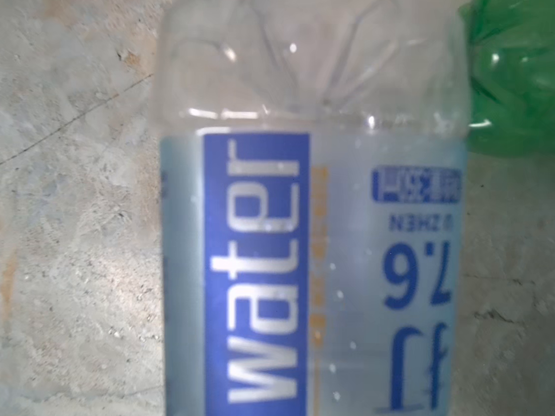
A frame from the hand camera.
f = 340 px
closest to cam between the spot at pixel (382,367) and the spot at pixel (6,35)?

Measured from the camera, the closer of the spot at pixel (382,367) and the spot at pixel (6,35) is the spot at pixel (382,367).

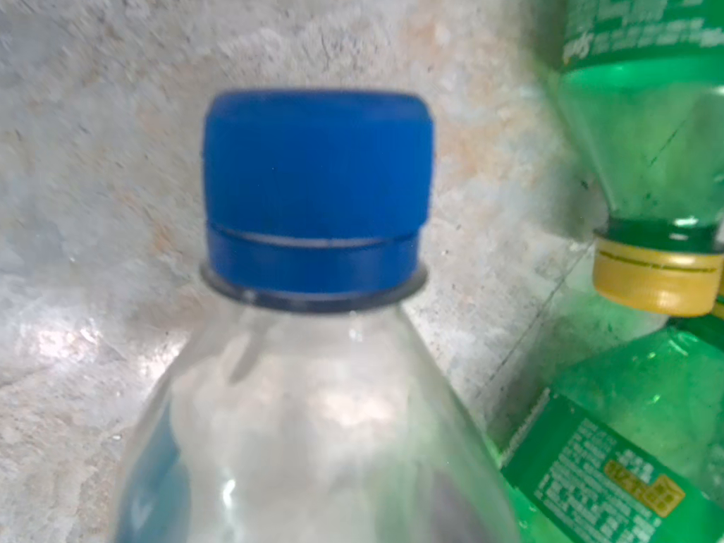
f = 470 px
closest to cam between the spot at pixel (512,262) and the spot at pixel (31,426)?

Measured from the camera, the closer of the spot at pixel (512,262) and the spot at pixel (31,426) is the spot at pixel (31,426).

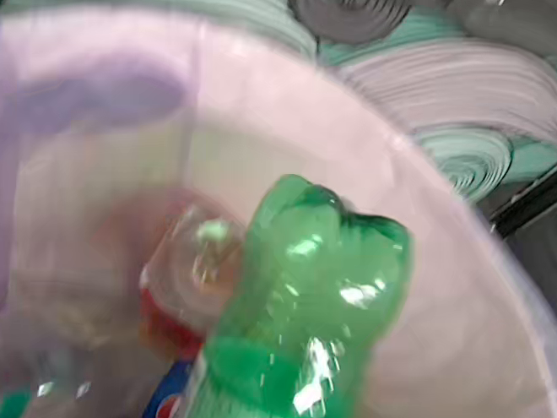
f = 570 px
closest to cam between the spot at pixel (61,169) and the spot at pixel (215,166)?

Measured from the camera, the closer of the spot at pixel (61,169) and the spot at pixel (215,166) is the spot at pixel (61,169).

